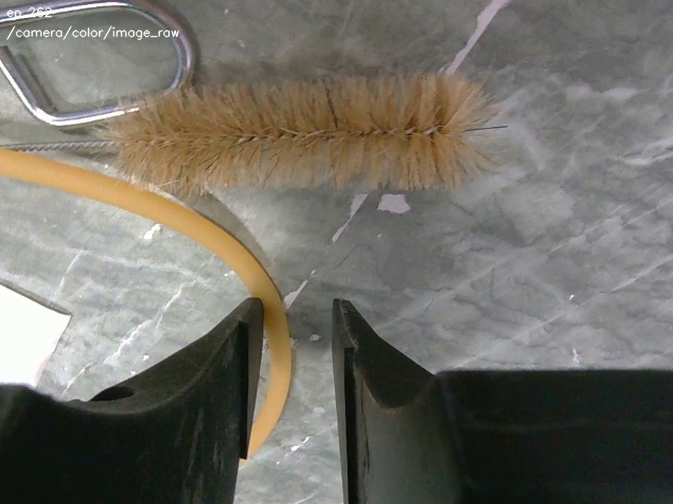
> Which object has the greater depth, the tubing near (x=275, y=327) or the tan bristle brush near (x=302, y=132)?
tubing
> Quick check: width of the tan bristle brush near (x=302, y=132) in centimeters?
2.9
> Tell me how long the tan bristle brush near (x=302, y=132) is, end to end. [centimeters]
10.7
